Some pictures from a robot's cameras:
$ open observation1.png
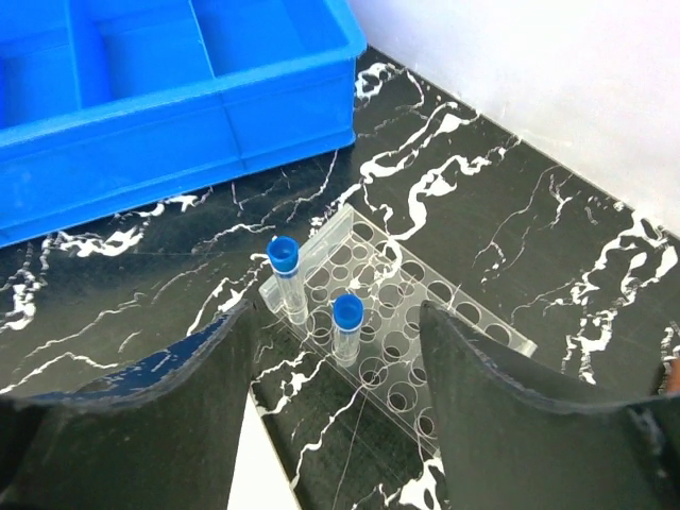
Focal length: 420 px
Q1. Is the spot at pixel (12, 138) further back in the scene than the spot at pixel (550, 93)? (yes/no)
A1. no

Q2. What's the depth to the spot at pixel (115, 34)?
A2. about 35.4 centimetres

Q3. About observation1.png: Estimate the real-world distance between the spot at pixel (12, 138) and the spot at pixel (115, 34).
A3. about 20.0 centimetres

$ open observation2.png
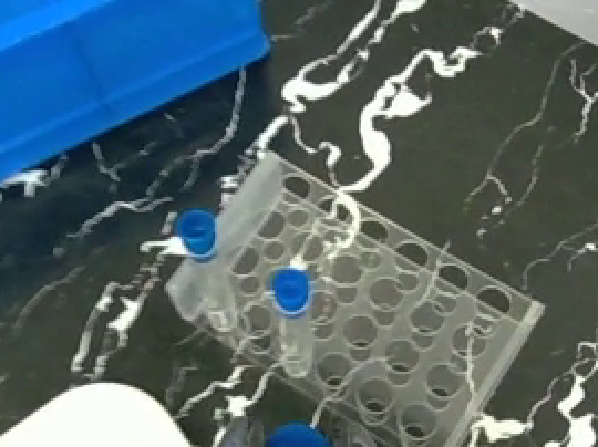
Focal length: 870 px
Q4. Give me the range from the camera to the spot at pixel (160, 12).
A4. about 38.0 centimetres

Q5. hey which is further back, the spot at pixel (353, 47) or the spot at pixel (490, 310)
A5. the spot at pixel (353, 47)

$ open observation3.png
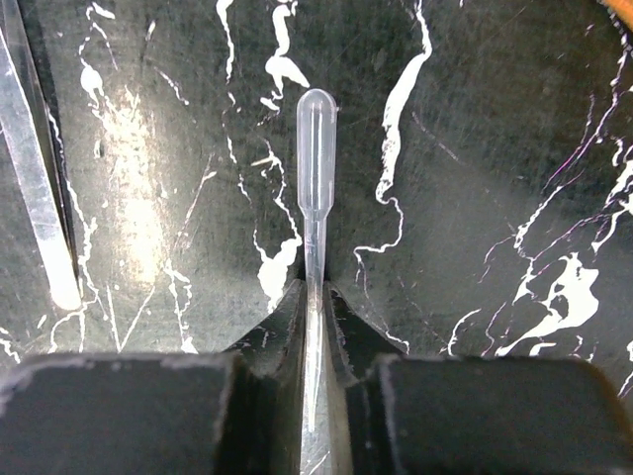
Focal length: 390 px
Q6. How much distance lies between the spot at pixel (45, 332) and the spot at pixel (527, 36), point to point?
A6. about 20.3 centimetres

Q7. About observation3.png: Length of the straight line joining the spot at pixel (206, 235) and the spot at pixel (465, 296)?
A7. about 10.6 centimetres

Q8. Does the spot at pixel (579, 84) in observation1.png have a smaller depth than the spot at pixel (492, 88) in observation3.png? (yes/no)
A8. no

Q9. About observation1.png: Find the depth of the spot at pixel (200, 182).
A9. about 29.0 centimetres

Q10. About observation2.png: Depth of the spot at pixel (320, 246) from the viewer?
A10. about 38.8 centimetres

